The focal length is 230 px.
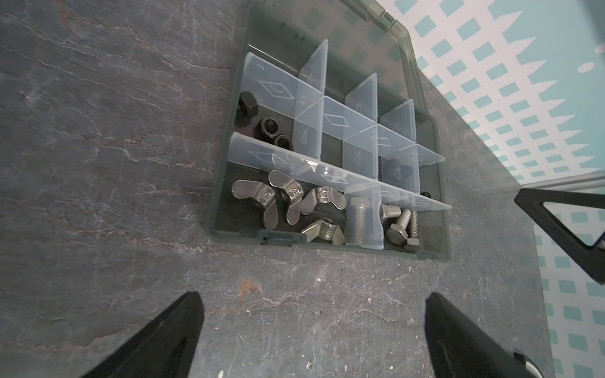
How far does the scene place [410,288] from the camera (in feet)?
1.02

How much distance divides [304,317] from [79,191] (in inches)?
7.88

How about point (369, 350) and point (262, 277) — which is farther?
point (369, 350)

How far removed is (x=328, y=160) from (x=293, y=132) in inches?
2.18

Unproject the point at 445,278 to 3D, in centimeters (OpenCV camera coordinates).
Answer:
(23.0, 13.4, 35.8)

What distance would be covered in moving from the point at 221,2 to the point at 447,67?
473 mm

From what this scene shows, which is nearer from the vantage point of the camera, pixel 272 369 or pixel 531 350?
pixel 272 369

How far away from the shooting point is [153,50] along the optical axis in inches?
7.58

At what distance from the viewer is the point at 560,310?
0.58 metres

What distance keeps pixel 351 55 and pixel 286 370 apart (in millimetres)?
376

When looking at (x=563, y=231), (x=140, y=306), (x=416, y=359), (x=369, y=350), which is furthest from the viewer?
(x=416, y=359)

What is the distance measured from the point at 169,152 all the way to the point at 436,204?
0.980ft

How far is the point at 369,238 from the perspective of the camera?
22.4 cm

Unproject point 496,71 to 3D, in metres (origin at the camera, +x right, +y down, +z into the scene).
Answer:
(0.412, -0.232, 0.449)

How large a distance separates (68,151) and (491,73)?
26.40 inches

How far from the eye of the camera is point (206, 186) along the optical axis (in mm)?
196

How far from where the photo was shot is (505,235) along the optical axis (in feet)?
1.72

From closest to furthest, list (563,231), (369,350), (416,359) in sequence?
1. (563,231)
2. (369,350)
3. (416,359)

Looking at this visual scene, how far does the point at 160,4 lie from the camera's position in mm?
201

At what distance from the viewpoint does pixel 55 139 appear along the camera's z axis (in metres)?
0.15

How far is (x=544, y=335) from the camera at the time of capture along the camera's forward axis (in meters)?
0.54

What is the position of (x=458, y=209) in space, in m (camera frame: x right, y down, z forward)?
(0.301, 0.036, 0.424)

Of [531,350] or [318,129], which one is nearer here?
[318,129]
